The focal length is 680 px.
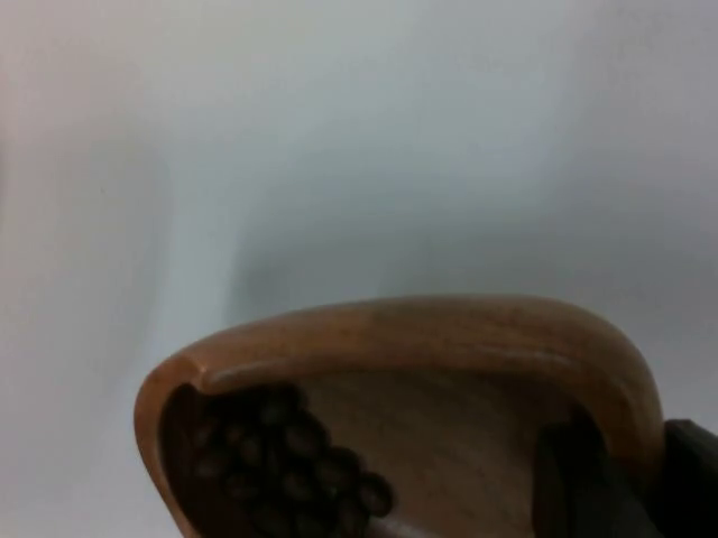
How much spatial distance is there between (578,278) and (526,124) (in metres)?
0.041

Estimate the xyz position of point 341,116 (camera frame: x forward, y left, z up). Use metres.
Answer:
(0.184, 0.004, 0.046)

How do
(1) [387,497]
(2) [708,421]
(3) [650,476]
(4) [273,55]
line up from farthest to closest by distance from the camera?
(4) [273,55]
(2) [708,421]
(1) [387,497]
(3) [650,476]

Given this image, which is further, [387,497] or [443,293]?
[443,293]

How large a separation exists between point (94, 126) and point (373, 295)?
0.095 m

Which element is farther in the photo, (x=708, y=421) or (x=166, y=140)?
(x=166, y=140)

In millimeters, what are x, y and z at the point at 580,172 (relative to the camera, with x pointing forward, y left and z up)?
(171, -55, 29)

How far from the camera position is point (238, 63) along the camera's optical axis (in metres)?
0.190

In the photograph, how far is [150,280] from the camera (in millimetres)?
196

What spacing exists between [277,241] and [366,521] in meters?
0.079

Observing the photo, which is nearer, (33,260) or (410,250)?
(410,250)

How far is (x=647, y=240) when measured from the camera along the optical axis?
16.8cm

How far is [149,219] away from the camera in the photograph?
7.69 inches

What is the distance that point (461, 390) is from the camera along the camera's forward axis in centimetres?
13.1

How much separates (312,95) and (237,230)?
42 millimetres

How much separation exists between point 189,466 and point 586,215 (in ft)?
0.364

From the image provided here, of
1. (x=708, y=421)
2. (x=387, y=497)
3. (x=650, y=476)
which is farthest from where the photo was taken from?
(x=708, y=421)

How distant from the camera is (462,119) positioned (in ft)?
0.581

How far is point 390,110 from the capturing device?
0.593 feet

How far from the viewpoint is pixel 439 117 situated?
0.178 m

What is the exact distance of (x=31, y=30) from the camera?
20.2 cm

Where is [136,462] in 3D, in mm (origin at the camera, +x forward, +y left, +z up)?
(197, 63, -50)

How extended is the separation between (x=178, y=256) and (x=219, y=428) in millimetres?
68
